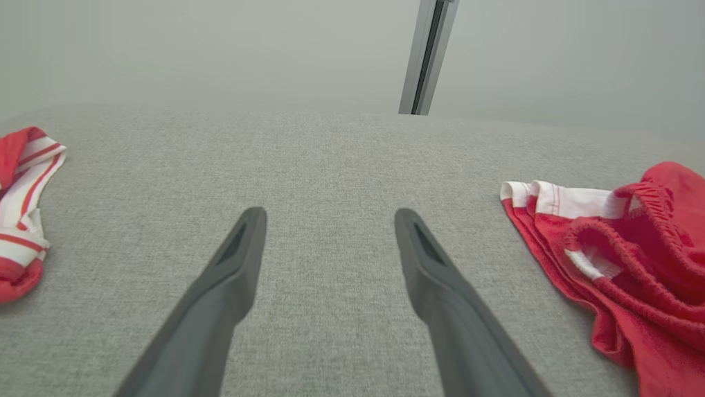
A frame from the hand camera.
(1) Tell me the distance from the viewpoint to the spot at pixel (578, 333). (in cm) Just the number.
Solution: 18.9
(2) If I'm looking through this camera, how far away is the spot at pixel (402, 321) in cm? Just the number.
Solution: 18.4
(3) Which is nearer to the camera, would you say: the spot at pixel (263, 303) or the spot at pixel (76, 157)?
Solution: spot at pixel (263, 303)
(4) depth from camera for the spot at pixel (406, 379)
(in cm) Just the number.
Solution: 16.2
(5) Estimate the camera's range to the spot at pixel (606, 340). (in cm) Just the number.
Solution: 18.1
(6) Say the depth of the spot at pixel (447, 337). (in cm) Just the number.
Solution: 6.9
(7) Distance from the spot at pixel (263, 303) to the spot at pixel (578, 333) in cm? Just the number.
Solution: 17.5
